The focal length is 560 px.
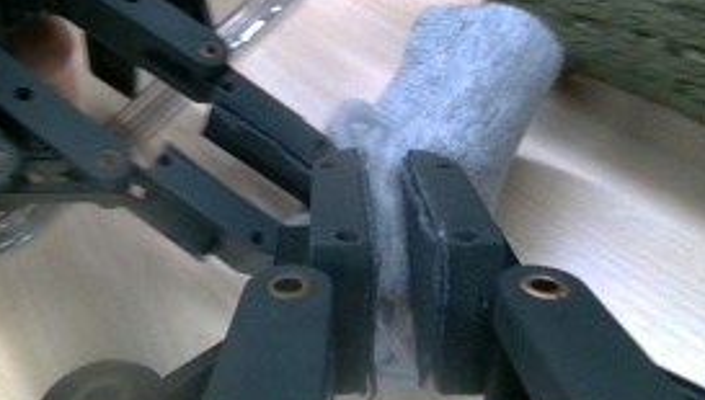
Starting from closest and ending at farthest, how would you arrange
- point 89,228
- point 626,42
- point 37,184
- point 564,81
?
point 37,184
point 626,42
point 564,81
point 89,228

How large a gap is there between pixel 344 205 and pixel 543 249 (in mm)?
77

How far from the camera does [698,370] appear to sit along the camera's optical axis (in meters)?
0.117

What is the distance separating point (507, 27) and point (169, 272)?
0.126 metres

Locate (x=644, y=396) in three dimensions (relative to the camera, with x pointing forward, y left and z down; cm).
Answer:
(5.3, -2.6, 1.8)

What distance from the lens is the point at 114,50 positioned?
0.150m

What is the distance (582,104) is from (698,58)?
0.033 meters

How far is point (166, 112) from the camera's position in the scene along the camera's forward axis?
0.707 feet

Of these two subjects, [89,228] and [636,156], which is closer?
[636,156]

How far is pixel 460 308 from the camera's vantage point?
0.074 meters

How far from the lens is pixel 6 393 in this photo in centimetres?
17.5

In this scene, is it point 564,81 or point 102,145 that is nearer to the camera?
point 102,145

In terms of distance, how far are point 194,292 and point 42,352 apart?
0.184 feet

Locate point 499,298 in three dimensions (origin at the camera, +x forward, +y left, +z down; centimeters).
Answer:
(6.9, -1.8, 1.2)

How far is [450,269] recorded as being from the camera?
7.2 cm

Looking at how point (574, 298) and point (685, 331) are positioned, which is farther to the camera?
point (685, 331)

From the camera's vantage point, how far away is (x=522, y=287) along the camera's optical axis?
68 millimetres

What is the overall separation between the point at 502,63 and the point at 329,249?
5.4 cm

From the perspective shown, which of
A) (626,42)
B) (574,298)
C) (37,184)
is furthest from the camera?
(626,42)

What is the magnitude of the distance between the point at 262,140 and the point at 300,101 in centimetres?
5.9

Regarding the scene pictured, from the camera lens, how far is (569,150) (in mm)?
151

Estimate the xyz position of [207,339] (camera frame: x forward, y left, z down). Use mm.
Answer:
(160, 41, 39)

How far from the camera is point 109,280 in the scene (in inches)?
7.25
